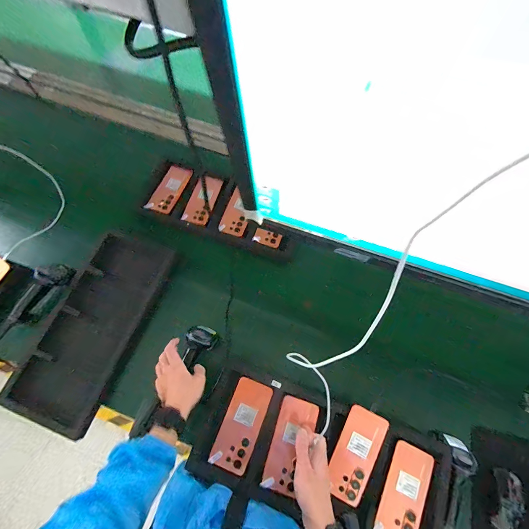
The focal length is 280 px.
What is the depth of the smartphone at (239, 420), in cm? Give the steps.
Opposite edges: (257, 382), (223, 469)
True span parallel to the image plane ≈ 19.8 cm
Apparent span = √((257 − 223)² + (469 − 382)²) = 93 px
Depth = focal length × true span ÷ apparent span = 280 × 19.8 ÷ 93 = 59.6 cm
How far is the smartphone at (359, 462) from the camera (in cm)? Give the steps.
Opposite edges: (372, 412), (337, 498)
True span parallel to the image plane ≈ 18.5 cm
Apparent span = √((372 − 337)² + (498 − 412)²) = 93 px
Depth = focal length × true span ÷ apparent span = 280 × 18.5 ÷ 93 = 55.7 cm
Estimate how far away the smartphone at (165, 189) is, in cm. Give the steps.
Opposite edges: (184, 168), (155, 211)
True span parallel to the image plane ≈ 16.4 cm
Apparent span = √((184 − 155)² + (211 − 168)²) = 52 px
Depth = focal length × true span ÷ apparent span = 280 × 16.4 ÷ 52 = 88.3 cm
